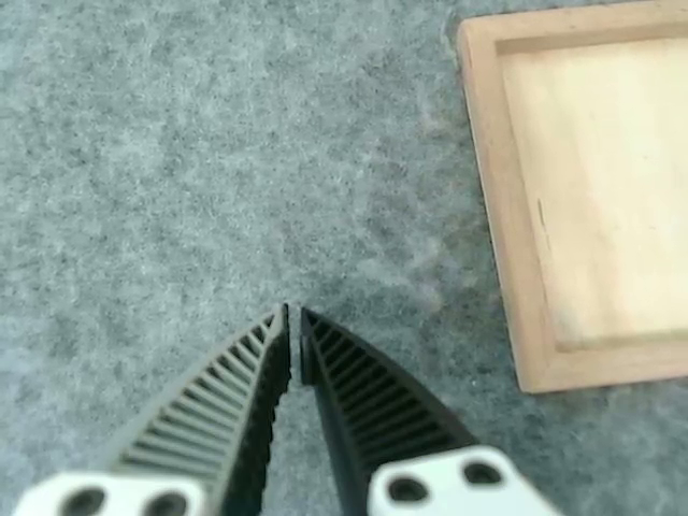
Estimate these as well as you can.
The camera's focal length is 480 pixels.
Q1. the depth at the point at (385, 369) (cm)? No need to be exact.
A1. 10cm.

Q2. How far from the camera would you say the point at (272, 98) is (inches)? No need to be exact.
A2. 6in.

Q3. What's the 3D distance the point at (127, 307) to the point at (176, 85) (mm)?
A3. 71mm.

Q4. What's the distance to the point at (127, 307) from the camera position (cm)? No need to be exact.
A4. 14cm.

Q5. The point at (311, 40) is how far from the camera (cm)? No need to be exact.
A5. 15cm.

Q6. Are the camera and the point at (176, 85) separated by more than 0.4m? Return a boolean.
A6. False

